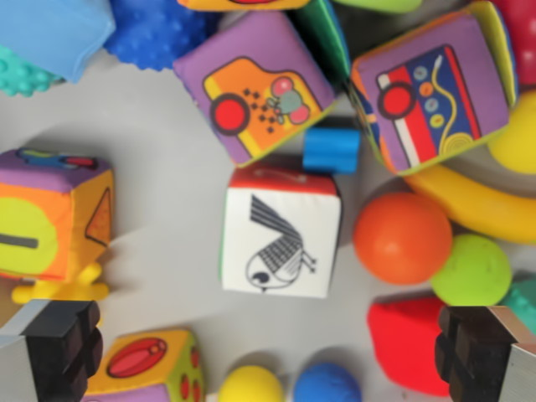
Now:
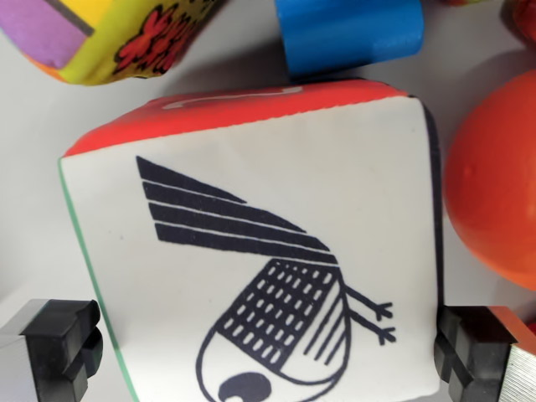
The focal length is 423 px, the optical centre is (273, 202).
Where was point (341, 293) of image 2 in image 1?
[301, 252]
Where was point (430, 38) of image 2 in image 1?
[365, 165]
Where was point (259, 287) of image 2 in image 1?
[275, 243]
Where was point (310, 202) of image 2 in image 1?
[299, 220]
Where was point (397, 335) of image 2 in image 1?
[316, 271]
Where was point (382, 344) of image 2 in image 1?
[310, 273]
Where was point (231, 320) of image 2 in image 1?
[263, 251]
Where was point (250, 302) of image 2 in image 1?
[271, 247]
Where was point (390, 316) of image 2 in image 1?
[315, 264]
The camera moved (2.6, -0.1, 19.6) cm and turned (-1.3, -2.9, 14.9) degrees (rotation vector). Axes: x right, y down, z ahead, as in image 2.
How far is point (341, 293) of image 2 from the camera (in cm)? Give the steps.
In image 1: (301, 252)
Lens distortion: small
Corrected for the turn = (301, 252) rotated by (1.3, 2.9, -14.9) degrees = (333, 231)
Shift in y = 231 - 293 = -62 px
Pixels from centre = 231 - 202 = 29 px
Depth = (focal length * move down - pixels from centre * move ahead) / shift = (423 * (-0.1) - 29 * 19.6) / (-62) = (-42.3 - 568.4) / (-62) = -610.7 / (-62) = 9.9 cm
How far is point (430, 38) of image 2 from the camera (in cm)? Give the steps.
In image 1: (365, 165)
Lens distortion: small
Corrected for the turn = (365, 165) rotated by (1.3, 2.9, -14.9) degrees = (374, 129)
Shift in y = 129 - 38 = 91 px
Pixels from centre = 129 - 202 = -73 px
Depth = (focal length * move down - pixels from centre * move ahead) / shift = (423 * (-0.1) - (-73) * 19.6) / 91 = (-42.3 - (-1430.8)) / 91 = 1388.5 / 91 = 15.3 cm
